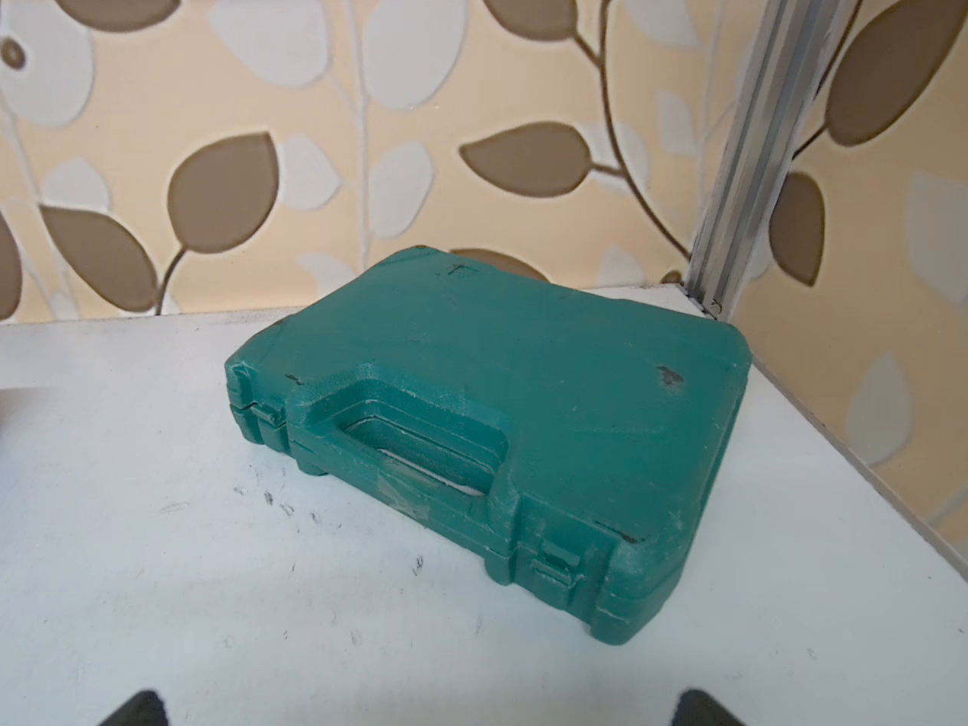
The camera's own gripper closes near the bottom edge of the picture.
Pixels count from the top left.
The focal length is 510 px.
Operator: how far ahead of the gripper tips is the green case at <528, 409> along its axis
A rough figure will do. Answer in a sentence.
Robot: The approach-axis offset between the TCP and the green case at <528, 409> is 0.15 meters.
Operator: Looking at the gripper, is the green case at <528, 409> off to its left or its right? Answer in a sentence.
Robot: In the photo, the green case at <528, 409> is found to the right of the gripper.
